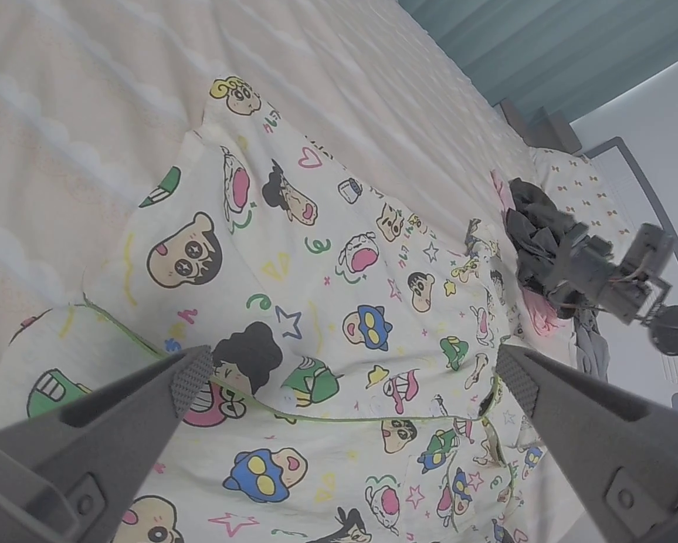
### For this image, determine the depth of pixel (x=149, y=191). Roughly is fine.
Pixel (x=149, y=191) lies at roughly 178 millimetres from the camera.

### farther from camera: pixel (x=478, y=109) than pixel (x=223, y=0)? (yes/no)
Yes

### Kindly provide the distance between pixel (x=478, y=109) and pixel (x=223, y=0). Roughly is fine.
The distance of pixel (x=478, y=109) from pixel (x=223, y=0) is about 875 millimetres.

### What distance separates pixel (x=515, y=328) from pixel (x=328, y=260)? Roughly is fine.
Pixel (x=515, y=328) and pixel (x=328, y=260) are 380 millimetres apart.

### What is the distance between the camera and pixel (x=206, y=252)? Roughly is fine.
In camera coordinates, pixel (x=206, y=252) has a depth of 182 millimetres.

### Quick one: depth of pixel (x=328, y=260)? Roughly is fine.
The camera is separated from pixel (x=328, y=260) by 254 millimetres.

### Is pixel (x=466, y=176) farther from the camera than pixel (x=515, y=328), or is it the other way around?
Seen from the camera, of pixel (x=466, y=176) and pixel (x=515, y=328) the further one is pixel (x=466, y=176).

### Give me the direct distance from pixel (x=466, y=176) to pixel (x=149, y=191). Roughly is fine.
The estimated distance from pixel (x=149, y=191) to pixel (x=466, y=176) is 554 millimetres.

